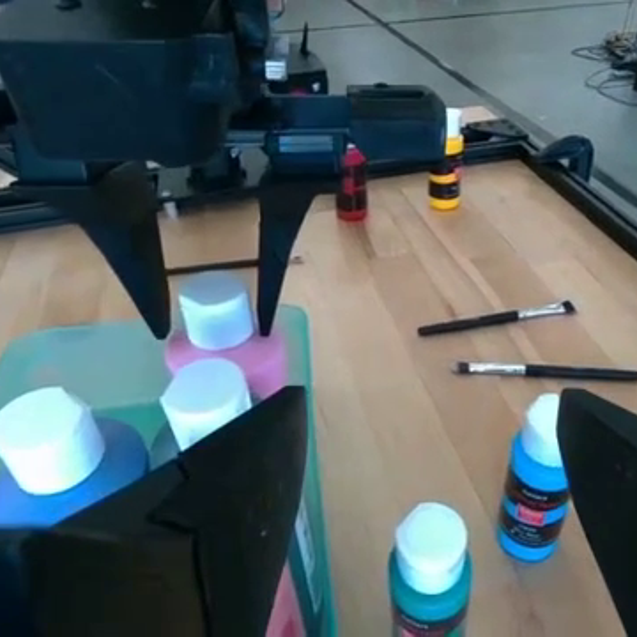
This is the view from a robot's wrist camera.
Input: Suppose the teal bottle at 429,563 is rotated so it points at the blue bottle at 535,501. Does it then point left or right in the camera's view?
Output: Right
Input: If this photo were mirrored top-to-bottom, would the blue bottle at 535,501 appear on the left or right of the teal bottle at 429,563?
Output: Right
